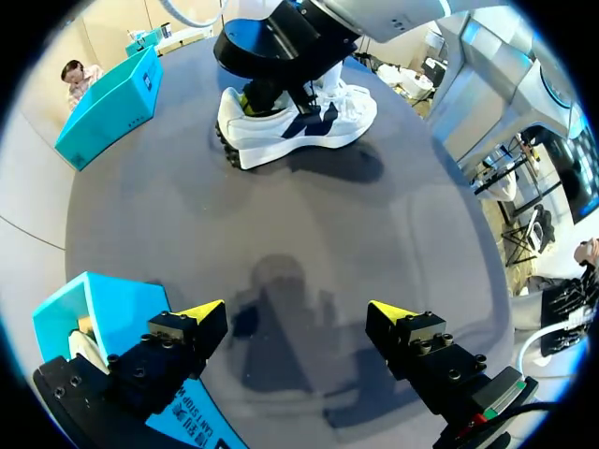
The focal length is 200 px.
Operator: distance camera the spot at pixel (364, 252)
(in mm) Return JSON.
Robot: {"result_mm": 266}
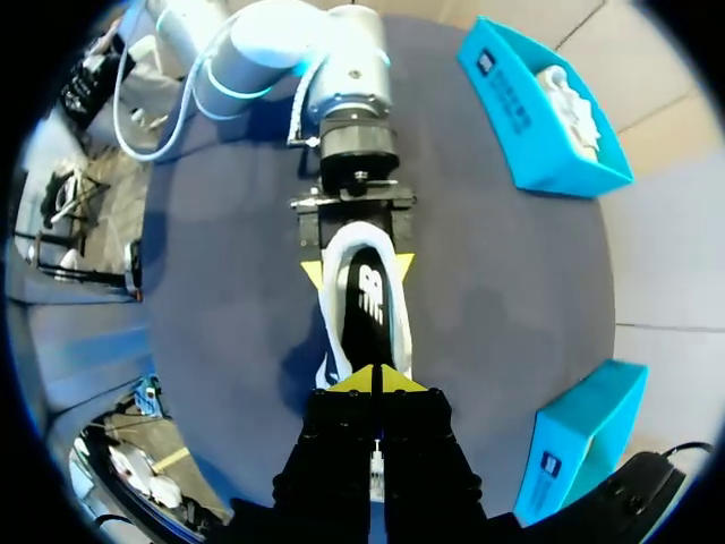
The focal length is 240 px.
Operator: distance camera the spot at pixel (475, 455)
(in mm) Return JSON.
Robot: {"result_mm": 305}
